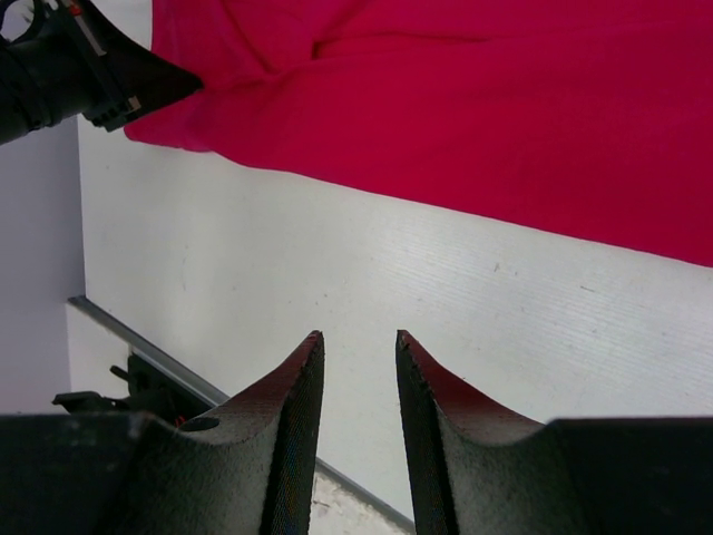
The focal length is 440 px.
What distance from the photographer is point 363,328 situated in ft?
1.341

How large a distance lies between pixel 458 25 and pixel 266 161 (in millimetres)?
207

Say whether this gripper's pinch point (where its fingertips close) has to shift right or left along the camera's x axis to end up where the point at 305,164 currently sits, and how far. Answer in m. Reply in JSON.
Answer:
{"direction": "left", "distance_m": 0.053}

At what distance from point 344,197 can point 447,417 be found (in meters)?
0.330

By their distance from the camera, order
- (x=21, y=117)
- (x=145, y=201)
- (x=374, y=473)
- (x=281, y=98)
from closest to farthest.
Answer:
1. (x=21, y=117)
2. (x=281, y=98)
3. (x=374, y=473)
4. (x=145, y=201)

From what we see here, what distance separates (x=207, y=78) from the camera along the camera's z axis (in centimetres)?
44.5

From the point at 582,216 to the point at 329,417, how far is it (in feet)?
1.019

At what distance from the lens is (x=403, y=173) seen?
35.1 centimetres

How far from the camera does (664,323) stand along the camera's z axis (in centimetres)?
27.4

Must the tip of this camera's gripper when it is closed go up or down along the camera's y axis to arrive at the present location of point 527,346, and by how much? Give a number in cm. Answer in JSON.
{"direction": "down", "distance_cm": 3.5}

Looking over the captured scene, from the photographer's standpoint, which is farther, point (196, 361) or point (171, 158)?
point (196, 361)

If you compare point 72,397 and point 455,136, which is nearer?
point 455,136

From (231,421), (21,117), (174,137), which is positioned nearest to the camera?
(231,421)

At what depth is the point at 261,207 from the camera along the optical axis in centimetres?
45.2

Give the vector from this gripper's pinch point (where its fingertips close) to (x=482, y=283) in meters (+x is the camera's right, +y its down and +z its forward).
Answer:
(0.091, -0.011, 0.187)

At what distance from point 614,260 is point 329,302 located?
0.808ft

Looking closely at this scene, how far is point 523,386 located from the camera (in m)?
0.334

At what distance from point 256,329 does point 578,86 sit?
383mm

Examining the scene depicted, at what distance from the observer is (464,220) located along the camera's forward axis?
335 mm

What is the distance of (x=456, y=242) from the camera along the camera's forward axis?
34.2 cm

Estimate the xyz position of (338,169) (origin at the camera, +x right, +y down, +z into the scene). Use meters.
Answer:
(-0.024, -0.091, 0.382)

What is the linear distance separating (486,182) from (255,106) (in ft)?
0.773

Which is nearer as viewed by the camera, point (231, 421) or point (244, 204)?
point (231, 421)

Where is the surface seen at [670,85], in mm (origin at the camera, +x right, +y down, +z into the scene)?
(176, -109, 249)

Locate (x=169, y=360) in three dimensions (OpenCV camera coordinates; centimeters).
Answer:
(-27.3, 12.0, 60.9)

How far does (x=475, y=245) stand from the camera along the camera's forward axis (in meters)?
0.334

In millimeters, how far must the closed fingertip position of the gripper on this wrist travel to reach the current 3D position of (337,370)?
300
